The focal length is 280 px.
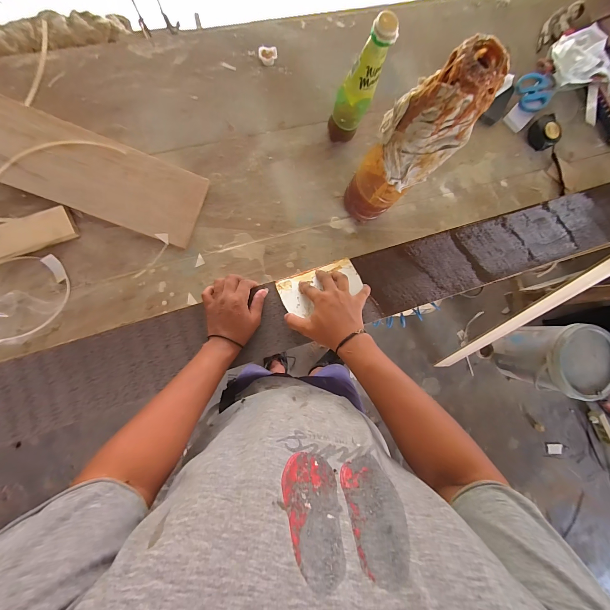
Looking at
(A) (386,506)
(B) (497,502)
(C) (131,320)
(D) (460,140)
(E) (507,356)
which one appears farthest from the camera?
(E) (507,356)

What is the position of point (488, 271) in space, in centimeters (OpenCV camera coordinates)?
(38.0, -7.0, 58.2)

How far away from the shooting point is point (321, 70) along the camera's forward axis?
0.56 meters

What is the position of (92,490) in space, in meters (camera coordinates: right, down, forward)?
(-0.198, 0.174, 0.262)

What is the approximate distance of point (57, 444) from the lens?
119.9 centimetres

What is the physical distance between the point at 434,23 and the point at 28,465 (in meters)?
2.02

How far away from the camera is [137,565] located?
17.0 centimetres

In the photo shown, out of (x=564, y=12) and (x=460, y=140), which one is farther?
(x=564, y=12)

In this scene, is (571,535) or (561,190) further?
(571,535)

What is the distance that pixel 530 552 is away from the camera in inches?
8.93

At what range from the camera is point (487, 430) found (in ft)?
5.03

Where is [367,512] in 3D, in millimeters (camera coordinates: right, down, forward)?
(49, 161, 217)

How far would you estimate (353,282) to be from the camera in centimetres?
51.0

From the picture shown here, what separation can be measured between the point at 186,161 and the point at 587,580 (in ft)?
2.34

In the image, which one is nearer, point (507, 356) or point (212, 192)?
point (212, 192)

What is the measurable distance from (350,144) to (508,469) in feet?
6.13

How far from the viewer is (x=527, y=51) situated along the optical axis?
634 mm

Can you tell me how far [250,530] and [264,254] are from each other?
42.9cm

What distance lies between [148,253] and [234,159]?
0.24 metres

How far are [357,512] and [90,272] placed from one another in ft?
1.77

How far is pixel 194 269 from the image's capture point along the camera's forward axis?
51.3 centimetres

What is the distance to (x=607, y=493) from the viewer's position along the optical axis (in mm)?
1604

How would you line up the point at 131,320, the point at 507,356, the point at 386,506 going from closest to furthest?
the point at 386,506 < the point at 131,320 < the point at 507,356
